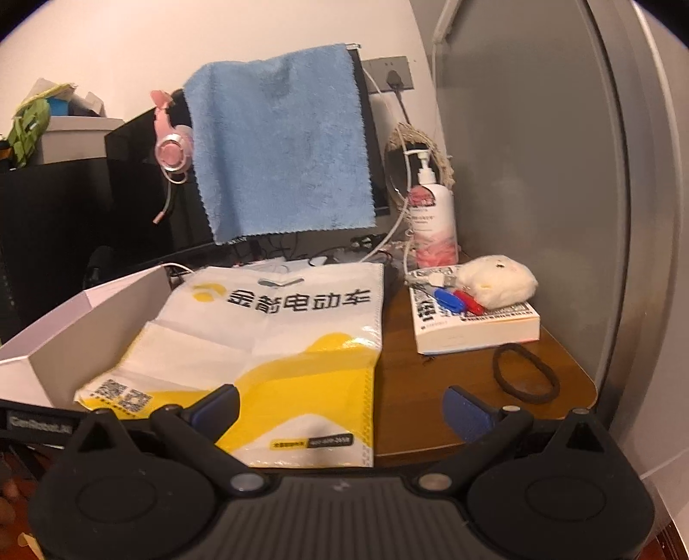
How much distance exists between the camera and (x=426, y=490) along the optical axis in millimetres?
53

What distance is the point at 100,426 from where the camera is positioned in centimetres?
6.6

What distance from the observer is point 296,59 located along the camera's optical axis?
1.494ft

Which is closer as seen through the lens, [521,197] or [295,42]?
[521,197]

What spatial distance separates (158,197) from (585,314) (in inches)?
29.03

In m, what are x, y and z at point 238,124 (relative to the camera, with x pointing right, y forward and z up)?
(-0.194, 0.495, 0.349)

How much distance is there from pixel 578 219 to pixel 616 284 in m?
0.070

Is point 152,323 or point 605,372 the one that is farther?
point 152,323

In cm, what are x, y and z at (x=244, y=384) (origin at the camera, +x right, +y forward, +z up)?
(-9.4, 28.9, -6.7)

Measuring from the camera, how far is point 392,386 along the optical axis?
26.7 centimetres

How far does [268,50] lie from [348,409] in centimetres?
78.1

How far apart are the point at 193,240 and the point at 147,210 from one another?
0.138 m

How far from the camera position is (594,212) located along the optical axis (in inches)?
7.24

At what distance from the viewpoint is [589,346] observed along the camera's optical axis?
0.216 meters

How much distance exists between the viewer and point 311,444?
20.4cm

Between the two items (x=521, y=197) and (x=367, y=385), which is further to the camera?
(x=521, y=197)

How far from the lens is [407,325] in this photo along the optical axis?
35.9 centimetres
